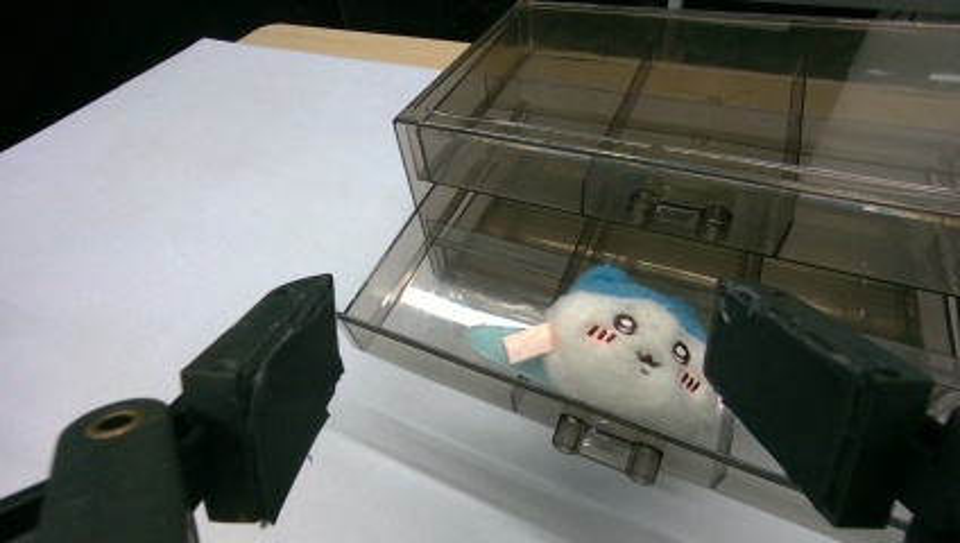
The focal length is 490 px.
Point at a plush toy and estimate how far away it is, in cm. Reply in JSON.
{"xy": [614, 347], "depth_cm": 16.0}
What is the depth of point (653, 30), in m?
0.249
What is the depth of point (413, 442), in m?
0.220
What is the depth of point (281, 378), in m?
0.072
